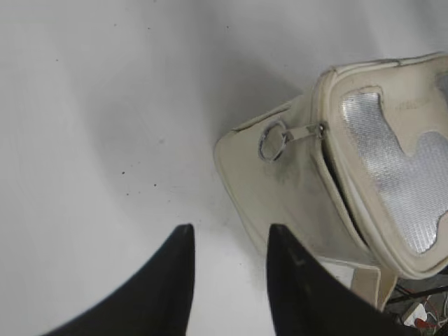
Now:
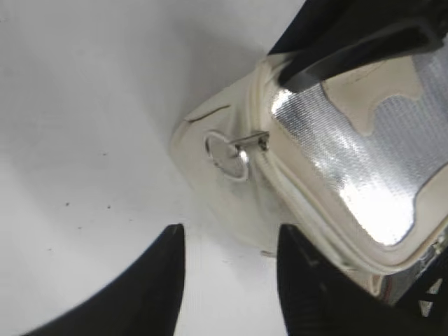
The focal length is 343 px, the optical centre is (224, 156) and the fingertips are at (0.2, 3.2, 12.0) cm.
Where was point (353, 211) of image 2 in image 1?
[392, 215]
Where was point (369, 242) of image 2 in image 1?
[402, 246]
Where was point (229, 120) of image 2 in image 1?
[289, 116]
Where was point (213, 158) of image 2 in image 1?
[263, 150]
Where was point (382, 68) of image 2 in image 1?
[428, 107]
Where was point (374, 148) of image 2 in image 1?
[413, 168]
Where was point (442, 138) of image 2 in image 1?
out of view
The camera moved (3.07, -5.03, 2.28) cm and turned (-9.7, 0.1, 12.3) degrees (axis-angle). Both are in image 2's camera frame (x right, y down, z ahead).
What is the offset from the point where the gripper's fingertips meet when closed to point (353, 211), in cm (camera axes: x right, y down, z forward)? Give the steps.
Same point in image 1: (392, 215)
Lens distortion: small
Corrected for the turn = (392, 215) rotated by (9.7, -0.1, -12.3) degrees = (393, 120)
Parallax in y = 120 - 211 = -91 px
Pixels from centre = 120 - 156 = -36 px
Depth = (focal length · move down - pixels from centre · move ahead) / parallax = (343 · (-5.03) - (-36) · 2.28) / (-91) = (-1725.29 - (-82.08)) / (-91) = -1643.21 / (-91) = 18.1 cm
Right of the camera = (x - centre x) · depth / focal length = (353 - 224) · 18.1 / 343 = 6.8 cm
Down from the camera = (y - centre y) · depth / focal length = (211 - 156) · 18.1 / 343 = 2.9 cm
Offset = (right, down, depth) - fingertips = (6.8, 2.9, 18.1) - (0.2, 3.2, 12.0) = (6.6, -0.3, 6.1) cm
Would closing now pinch that exact spot? no
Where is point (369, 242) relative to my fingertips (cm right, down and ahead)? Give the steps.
Same point in image 1: (402, 246)
Lens distortion: small
Corrected for the turn = (402, 246) rotated by (9.7, -0.1, -12.3) degrees = (406, 148)
Parallax in y = 148 - 242 = -94 px
Pixels from centre = 148 - 156 = -8 px
Depth = (focal length · move down - pixels from centre · move ahead) / parallax = (343 · (-5.03) - (-8) · 2.28) / (-94) = (-1725.29 - (-18.24)) / (-94) = -1707.05 / (-94) = 18.2 cm
Right of the camera = (x - centre x) · depth / focal length = (369 - 224) · 18.2 / 343 = 7.7 cm
Down from the camera = (y - centre y) · depth / focal length = (242 - 156) · 18.2 / 343 = 4.6 cm
Offset = (right, down, depth) - fingertips = (7.7, 4.6, 18.2) - (0.2, 3.2, 12.0) = (7.5, 1.4, 6.2) cm
Would closing now pinch that exact spot? no
